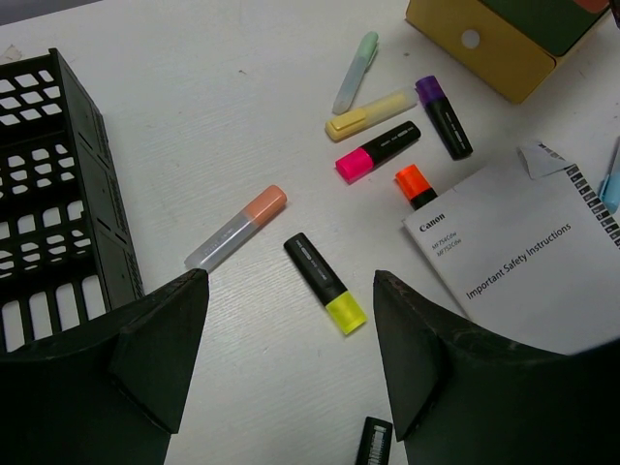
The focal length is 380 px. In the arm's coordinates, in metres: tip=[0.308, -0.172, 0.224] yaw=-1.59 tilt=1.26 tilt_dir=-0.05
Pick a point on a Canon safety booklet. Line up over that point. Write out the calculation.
Canon safety booklet: pixel (521, 241)
Where the gripper would land: (277, 340)
Error right in the picture ≈ 0.239 m
Error up in the picture ≈ 0.096 m
Picture right, in the arm's axes = (cos(yaw), sin(yaw)) = (cos(-1.59), sin(-1.59)) = (-0.019, -1.000)
Picture up, in the arm's axes = (-sin(yaw), cos(yaw)) = (1.000, -0.019)
Move = error right * picture right + error up * picture up = 0.239 * (-0.019, -1.000) + 0.096 * (1.000, -0.019) = (0.091, -0.241) m
Goal = tip + move = (0.308, -0.172) + (0.091, -0.241) = (0.399, -0.413) m
Distance to move = sqrt(0.091^2 + (-0.241)^2) = 0.258 m
Lined up to begin with (within 0.02 m)? 0.258 >= 0.02, so no
